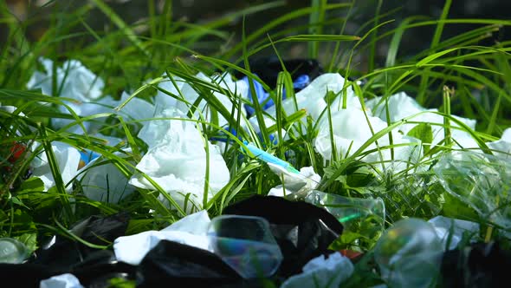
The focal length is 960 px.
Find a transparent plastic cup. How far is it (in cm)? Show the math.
Location: (352, 212)
Edge pixels: (307, 194), (384, 224)
Size in pixels = √((384 - 307)² + (224 - 194)²) = 83 px
True size ≈ 10.0 cm
Distance from the camera = focal length · true size / size in pixels = 960 · 10.0 / 83 = 115.7 cm
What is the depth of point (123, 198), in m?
1.33
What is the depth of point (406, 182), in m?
1.25
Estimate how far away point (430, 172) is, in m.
1.25
